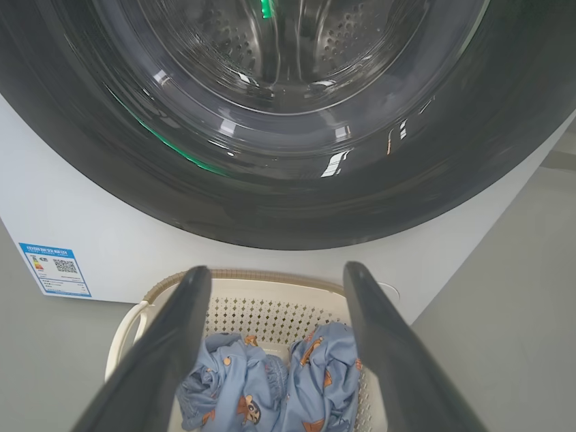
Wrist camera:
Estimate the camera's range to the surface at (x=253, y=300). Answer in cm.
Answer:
46.7 centimeters.
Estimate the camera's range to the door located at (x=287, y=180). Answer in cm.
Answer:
31.8 centimeters.
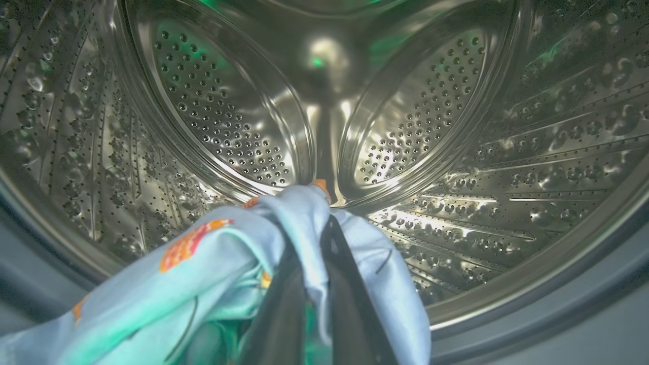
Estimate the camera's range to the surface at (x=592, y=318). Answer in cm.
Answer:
12.2 centimeters.
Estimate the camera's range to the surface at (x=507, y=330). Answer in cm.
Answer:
14.8 centimeters.
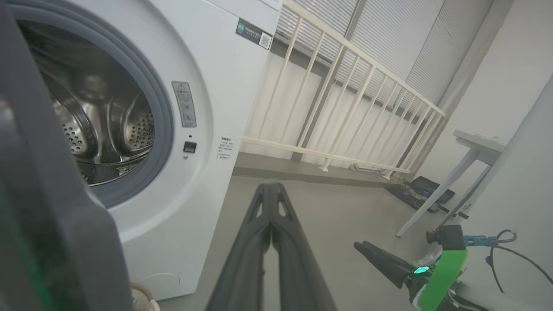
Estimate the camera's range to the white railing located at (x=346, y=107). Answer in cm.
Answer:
161.5 centimeters.
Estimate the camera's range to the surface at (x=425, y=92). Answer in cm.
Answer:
206.1 centimeters.
